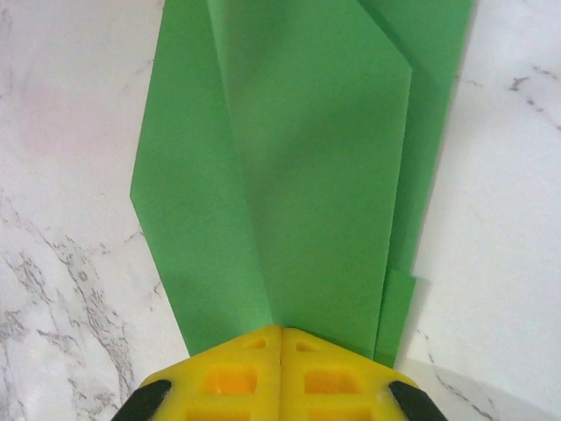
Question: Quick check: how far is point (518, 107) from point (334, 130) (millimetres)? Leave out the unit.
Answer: 38

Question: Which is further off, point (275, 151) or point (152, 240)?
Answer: point (152, 240)

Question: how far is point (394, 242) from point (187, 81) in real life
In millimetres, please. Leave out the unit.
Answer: 76

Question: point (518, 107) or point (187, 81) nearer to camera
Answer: point (518, 107)

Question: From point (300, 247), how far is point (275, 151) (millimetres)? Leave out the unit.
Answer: 25

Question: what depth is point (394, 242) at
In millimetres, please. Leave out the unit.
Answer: 78

